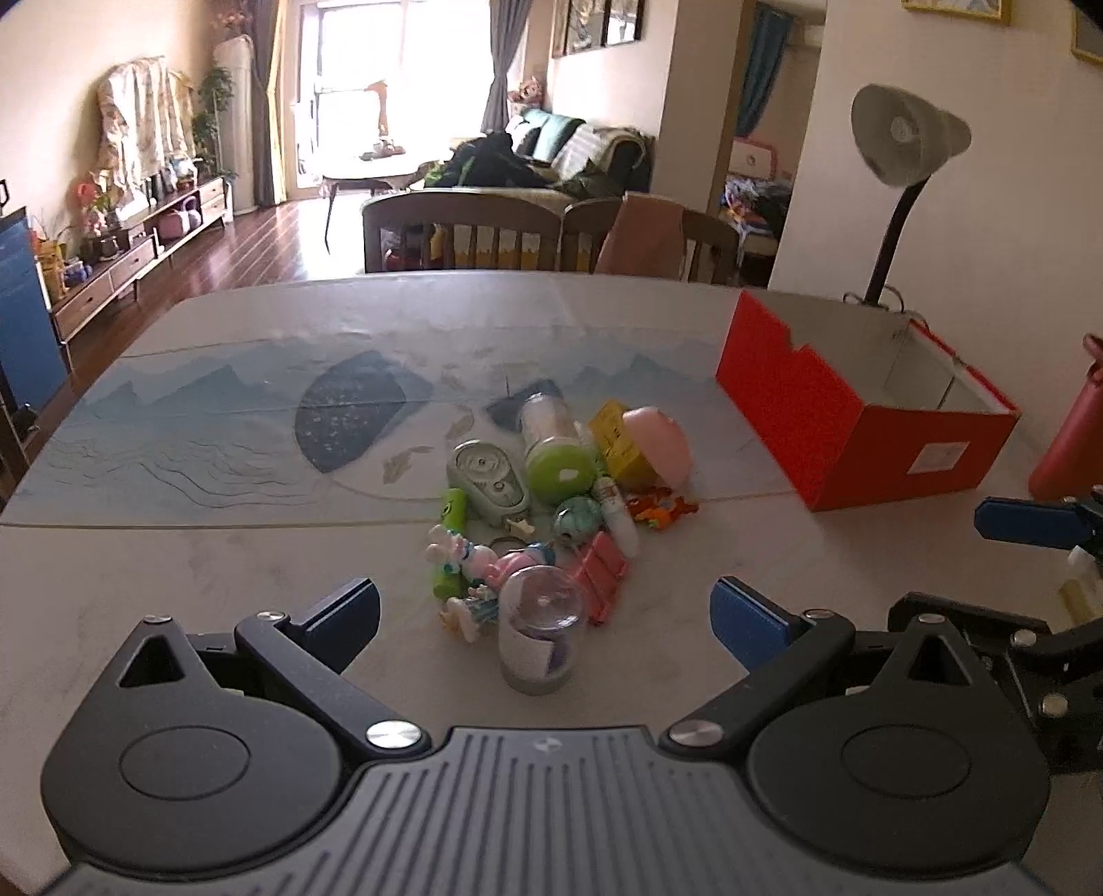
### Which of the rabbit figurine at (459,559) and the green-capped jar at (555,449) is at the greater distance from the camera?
The green-capped jar is farther.

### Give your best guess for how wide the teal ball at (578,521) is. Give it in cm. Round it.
Close to 3 cm.

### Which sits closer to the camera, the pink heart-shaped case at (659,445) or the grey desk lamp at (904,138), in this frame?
That would be the pink heart-shaped case.

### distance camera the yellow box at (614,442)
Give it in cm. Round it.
Estimated at 39 cm.

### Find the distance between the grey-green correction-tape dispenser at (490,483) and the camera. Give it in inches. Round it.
I'd say 14 in.

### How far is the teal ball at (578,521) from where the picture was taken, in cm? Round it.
I'd say 33 cm.

